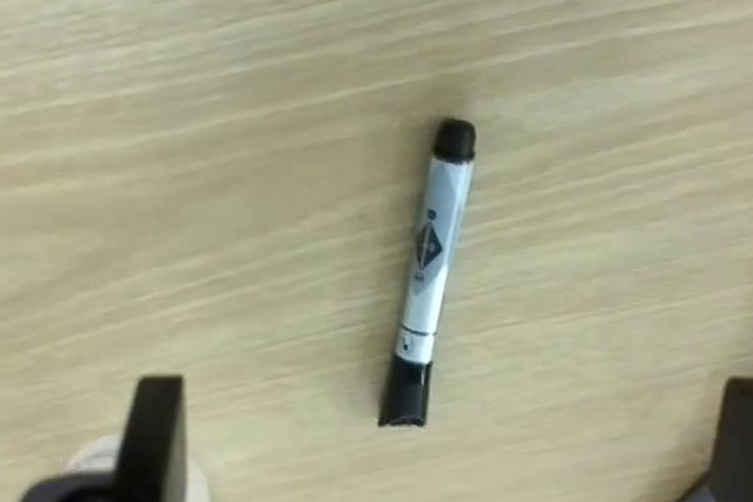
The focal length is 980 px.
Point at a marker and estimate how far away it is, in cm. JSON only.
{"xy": [453, 146], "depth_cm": 36.5}
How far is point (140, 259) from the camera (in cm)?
40.1
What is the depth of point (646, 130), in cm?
37.3
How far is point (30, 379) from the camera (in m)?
0.43
